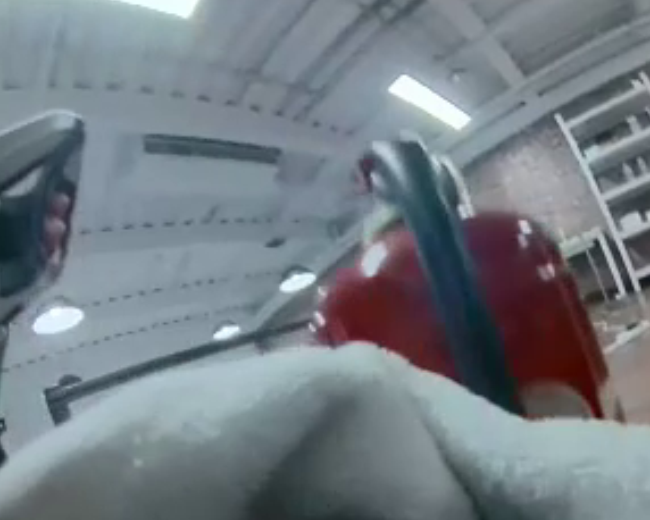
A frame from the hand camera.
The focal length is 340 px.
- the surface at (162, 303) range from camera (cm): 613
- the surface at (246, 80) distance from viewpoint (cm): 310
- depth at the surface at (142, 330) (cm): 712
- depth difference (the surface at (617, 346) farther than the surface at (648, 382)) (cm): 44
- the surface at (546, 180) / the surface at (246, 80) distance (cm): 326
